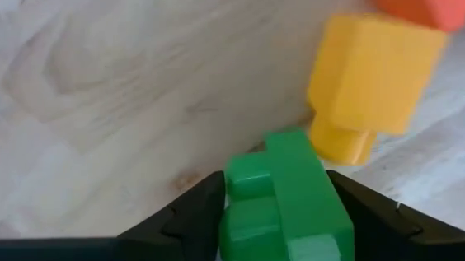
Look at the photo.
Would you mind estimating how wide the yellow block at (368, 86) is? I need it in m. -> I'd put it at 0.046 m.
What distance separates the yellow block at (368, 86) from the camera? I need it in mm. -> The depth is 107 mm.
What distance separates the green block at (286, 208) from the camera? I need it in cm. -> Roughly 7.8 cm from the viewpoint.
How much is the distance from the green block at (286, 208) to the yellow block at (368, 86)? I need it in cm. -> 6.3 cm or so.
